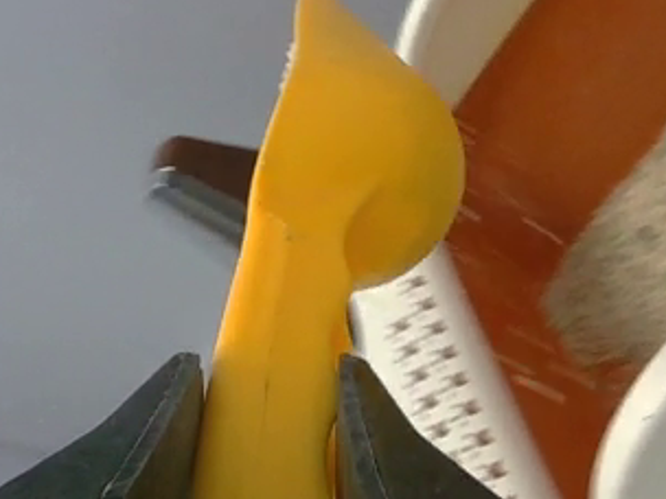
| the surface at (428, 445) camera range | 102 millimeters. |
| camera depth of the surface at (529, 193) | 451 millimeters. |
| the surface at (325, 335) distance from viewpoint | 147 millimeters. |
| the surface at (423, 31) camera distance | 382 millimeters. |
